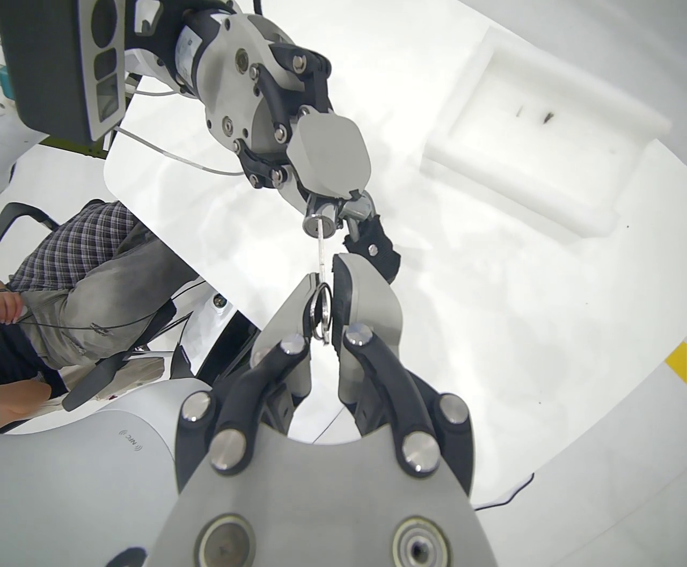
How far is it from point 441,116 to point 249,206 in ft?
1.092

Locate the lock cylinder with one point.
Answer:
(314, 223)

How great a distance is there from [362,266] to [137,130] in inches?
24.83

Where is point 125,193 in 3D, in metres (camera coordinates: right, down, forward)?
(-0.439, -0.164, 0.520)

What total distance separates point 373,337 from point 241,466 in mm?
50

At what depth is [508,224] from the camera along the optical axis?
1.178 ft

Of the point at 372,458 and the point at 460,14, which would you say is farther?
the point at 460,14

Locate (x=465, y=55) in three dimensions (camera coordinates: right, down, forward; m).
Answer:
(0.187, -0.310, 0.345)

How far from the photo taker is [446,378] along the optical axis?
15.98 inches

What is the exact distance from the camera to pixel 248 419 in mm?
65

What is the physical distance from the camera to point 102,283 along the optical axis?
0.624 metres

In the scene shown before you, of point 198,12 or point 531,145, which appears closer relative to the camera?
point 198,12

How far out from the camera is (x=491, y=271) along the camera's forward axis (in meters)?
0.372

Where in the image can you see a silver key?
(321, 251)

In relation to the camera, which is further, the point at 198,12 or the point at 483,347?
the point at 483,347

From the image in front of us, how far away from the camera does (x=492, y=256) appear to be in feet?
1.212

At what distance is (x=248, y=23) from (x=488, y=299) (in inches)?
16.18

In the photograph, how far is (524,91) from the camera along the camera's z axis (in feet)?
1.031

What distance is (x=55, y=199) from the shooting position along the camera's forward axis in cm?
136.8

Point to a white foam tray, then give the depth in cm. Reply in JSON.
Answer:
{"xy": [541, 144], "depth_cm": 32.4}
